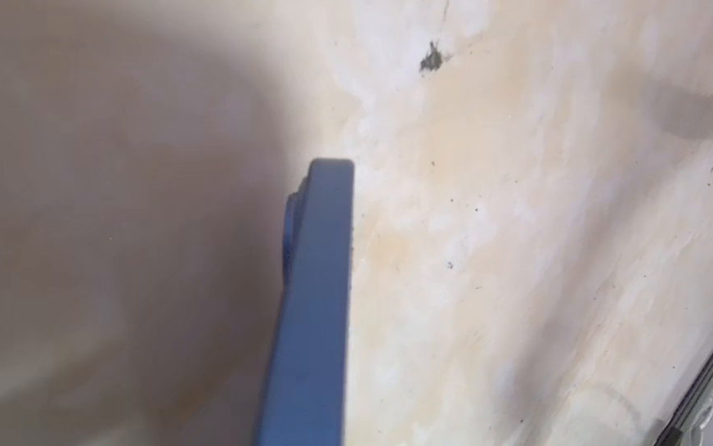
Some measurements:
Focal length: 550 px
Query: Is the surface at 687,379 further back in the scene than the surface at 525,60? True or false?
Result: True
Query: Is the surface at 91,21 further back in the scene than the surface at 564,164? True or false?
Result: False
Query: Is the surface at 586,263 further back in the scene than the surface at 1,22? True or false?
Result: True
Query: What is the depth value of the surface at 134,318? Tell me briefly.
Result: That's 9.2 centimetres.
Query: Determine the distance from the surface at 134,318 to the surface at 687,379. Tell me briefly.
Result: I'd say 62.4 centimetres.
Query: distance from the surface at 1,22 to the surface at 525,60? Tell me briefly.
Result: Best guess: 13.5 centimetres.
